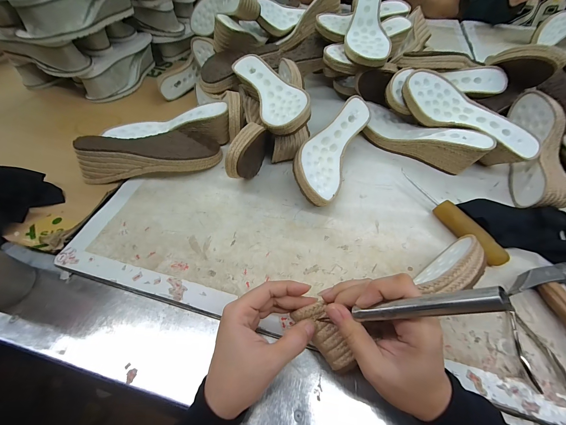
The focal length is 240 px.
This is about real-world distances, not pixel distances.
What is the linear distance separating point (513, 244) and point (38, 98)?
3.235 feet

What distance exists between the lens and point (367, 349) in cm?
18.8

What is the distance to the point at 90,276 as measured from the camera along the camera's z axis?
1.031 feet

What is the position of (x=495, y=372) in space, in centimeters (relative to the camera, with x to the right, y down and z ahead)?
(22.3, 16.9, 25.7)

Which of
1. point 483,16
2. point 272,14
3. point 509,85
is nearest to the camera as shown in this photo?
point 509,85

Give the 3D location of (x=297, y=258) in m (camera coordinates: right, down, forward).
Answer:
(0.019, 0.062, 0.327)

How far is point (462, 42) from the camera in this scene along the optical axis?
779 millimetres

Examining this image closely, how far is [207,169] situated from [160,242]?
15.1 centimetres

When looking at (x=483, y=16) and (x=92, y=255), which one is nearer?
(x=92, y=255)

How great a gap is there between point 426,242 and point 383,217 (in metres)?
0.066

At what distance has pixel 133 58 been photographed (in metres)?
0.640

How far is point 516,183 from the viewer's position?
0.408 metres

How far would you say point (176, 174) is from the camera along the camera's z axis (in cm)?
42.3

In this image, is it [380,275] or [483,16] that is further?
[483,16]

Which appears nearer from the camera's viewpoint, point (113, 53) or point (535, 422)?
point (535, 422)

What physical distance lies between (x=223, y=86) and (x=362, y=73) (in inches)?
10.82

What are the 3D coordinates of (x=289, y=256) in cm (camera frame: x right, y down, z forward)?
(0.9, 5.9, 32.9)

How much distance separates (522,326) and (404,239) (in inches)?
6.09

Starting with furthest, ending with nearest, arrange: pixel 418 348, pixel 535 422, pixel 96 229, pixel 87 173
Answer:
pixel 87 173, pixel 96 229, pixel 535 422, pixel 418 348

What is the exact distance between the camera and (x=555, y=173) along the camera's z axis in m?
0.374

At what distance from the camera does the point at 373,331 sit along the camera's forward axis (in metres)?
0.239

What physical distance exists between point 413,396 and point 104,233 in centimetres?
40.6

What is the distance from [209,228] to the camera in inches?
13.98
